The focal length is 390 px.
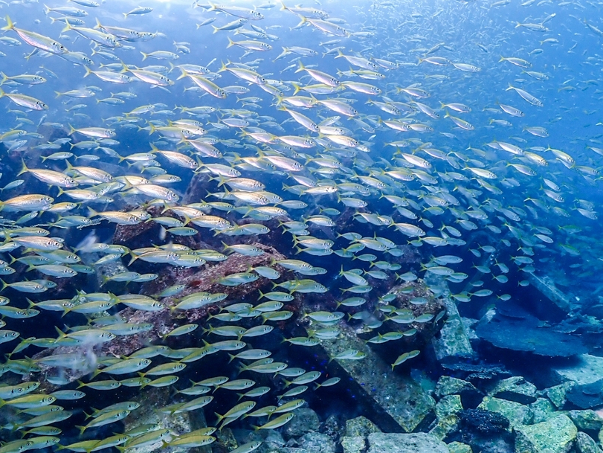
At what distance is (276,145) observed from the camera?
10848mm

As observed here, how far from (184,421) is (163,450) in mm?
367

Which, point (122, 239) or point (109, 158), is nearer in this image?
point (122, 239)

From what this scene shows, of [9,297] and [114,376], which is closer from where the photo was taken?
[114,376]

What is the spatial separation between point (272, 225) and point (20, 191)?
695cm

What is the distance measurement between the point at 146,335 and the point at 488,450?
4.45m

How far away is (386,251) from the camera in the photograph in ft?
25.2

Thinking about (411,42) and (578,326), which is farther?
(411,42)

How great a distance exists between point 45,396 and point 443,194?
8566mm

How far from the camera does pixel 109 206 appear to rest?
8.53m

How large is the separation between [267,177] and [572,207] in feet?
32.7

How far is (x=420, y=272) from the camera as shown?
29.5 ft

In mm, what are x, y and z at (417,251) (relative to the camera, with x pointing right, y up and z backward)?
(2582, -556, -8803)

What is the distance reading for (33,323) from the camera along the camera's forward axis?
5.19m

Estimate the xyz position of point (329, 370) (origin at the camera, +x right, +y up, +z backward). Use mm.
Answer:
(380, -2046, -5468)

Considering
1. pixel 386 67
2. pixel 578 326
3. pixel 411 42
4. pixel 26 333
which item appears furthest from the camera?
pixel 411 42

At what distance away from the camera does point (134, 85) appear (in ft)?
85.4

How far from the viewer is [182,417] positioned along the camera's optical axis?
4.05 metres

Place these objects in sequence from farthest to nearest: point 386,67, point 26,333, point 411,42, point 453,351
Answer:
point 411,42 > point 386,67 > point 453,351 > point 26,333

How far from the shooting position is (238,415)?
4.09 metres

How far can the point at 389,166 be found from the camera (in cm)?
1054

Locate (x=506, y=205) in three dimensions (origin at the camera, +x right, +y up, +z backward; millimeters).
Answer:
(6764, 679, -13190)

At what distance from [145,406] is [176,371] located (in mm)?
566
